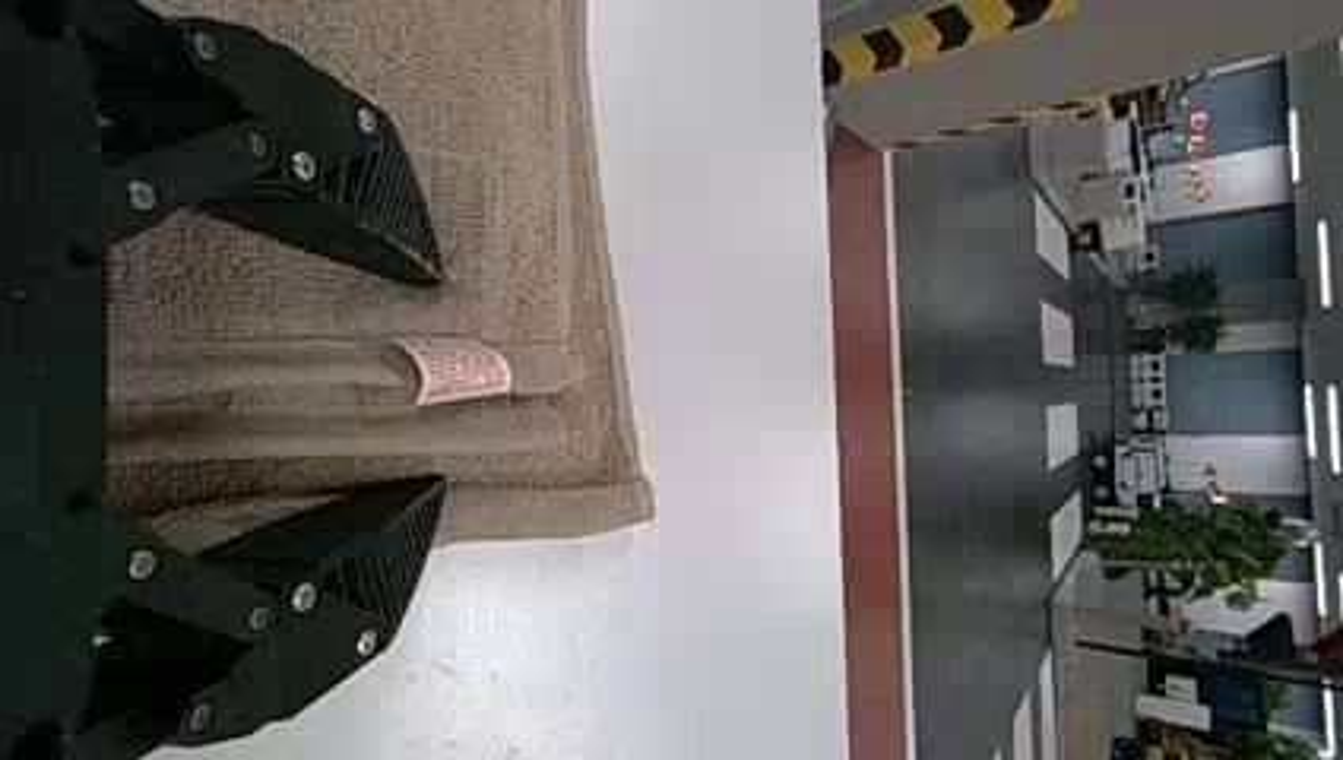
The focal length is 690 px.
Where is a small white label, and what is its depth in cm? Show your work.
Pixel: (464, 368)
Endpoints: (454, 340), (454, 400)
Size in pixels = 400 - 340 = 60 px
Actual size ≈ 1.8 cm
Distance = focal length * actual size / size in pixels = 690 * 1.8 / 60 = 20.7 cm
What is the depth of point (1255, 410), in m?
11.113
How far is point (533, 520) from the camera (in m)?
0.222
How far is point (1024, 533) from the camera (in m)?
5.005
